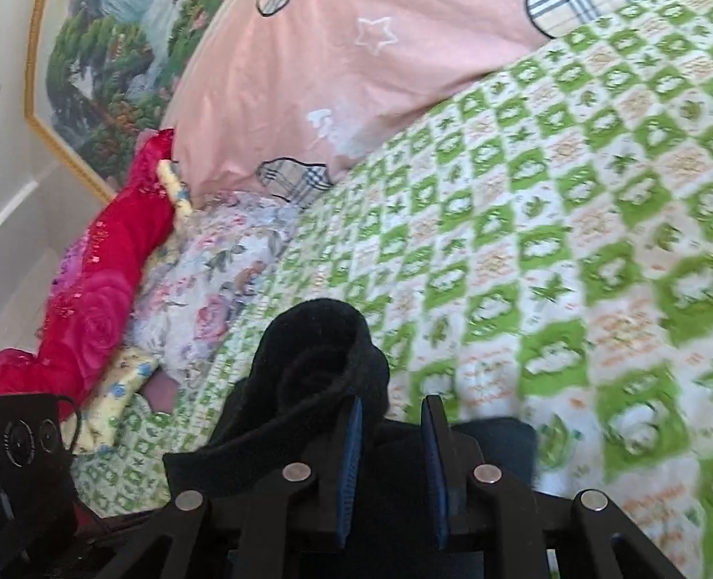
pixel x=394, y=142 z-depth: 18.5 in
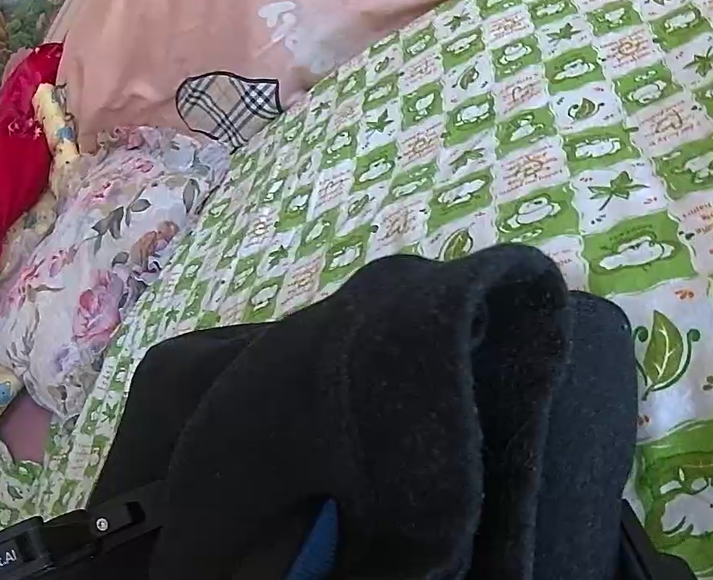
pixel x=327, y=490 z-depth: 4.0 in
